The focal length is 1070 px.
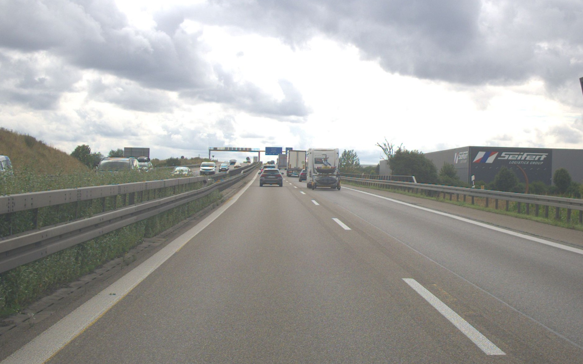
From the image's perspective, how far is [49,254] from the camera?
12.1 meters

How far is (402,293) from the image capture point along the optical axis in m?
13.2

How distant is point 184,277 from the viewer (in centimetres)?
1485

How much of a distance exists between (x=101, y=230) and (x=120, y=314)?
4.86 meters

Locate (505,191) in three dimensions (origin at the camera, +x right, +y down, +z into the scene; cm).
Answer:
(843, 39, 4222)

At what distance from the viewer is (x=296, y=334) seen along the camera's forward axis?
9.83 meters

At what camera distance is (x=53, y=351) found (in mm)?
8844

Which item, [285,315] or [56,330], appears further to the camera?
[285,315]

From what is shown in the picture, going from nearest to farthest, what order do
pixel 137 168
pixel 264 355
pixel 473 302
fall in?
pixel 264 355
pixel 473 302
pixel 137 168

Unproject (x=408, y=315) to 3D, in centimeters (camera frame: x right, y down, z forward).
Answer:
(122, 139, 1123)

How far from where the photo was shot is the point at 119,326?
1027 centimetres

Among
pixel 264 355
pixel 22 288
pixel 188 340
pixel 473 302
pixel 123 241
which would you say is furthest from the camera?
pixel 123 241

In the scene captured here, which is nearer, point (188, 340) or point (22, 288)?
point (188, 340)

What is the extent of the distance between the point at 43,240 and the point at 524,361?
5.71 metres

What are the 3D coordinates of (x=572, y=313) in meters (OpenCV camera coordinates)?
(3.02, 1.41, 11.52)

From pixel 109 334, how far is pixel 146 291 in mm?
3430

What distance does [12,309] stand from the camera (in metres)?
10.7

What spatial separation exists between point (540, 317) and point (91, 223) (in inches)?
257

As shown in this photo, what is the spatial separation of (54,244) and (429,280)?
5163 mm

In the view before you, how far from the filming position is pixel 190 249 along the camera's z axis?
19.9 metres

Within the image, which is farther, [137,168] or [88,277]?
[137,168]

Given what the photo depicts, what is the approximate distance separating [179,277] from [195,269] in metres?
1.25

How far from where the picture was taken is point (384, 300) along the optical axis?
12402 mm
